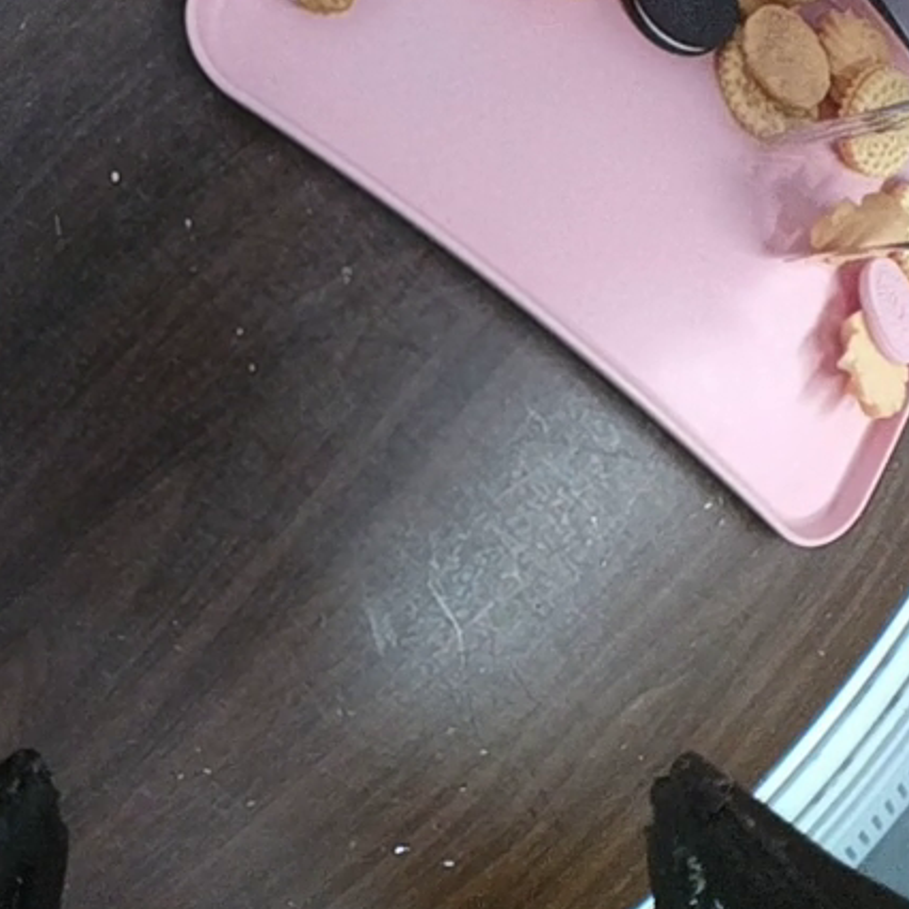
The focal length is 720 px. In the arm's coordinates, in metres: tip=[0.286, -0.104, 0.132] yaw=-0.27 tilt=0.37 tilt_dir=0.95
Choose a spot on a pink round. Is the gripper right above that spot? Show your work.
Pink round: at (892, 306)
Going straight down, the gripper lands at: (302, 574)
Offset right in the image ≈ 0.230 m
Offset up in the image ≈ 0.093 m
Image right, in the arm's axes = (cos(yaw), sin(yaw)) = (cos(-0.27), sin(-0.27)) = (0.964, -0.267)
Image up, in the arm's axes = (-sin(yaw), cos(yaw)) = (0.267, 0.964)
Move = offset right * image right + offset up * image up = 0.230 * (0.964, -0.267) + 0.093 * (0.267, 0.964) = (0.247, 0.028) m
New position = tip + move = (0.286, -0.104) + (0.247, 0.028) = (0.533, -0.076) m
Length of the move = sqrt(0.247^2 + 0.028^2) = 0.249 m
Lined up (within 0.02 m)? 0.249 >= 0.02, so no
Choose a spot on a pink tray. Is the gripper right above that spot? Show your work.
Pink tray: at (504, 107)
Going straight down, the gripper lands at: (302, 574)
Offset right in the image ≈ 0.064 m
Offset up in the image ≈ 0.147 m
Image right, in the arm's axes = (cos(yaw), sin(yaw)) = (cos(-0.27), sin(-0.27)) = (0.964, -0.267)
Image up, in the arm's axes = (-sin(yaw), cos(yaw)) = (0.267, 0.964)
Move = offset right * image right + offset up * image up = 0.064 * (0.964, -0.267) + 0.147 * (0.267, 0.964) = (0.101, 0.125) m
New position = tip + move = (0.286, -0.104) + (0.101, 0.125) = (0.387, 0.021) m
Length of the move = sqrt(0.101^2 + 0.125^2) = 0.161 m
Lined up (within 0.02 m)? 0.161 >= 0.02, so no
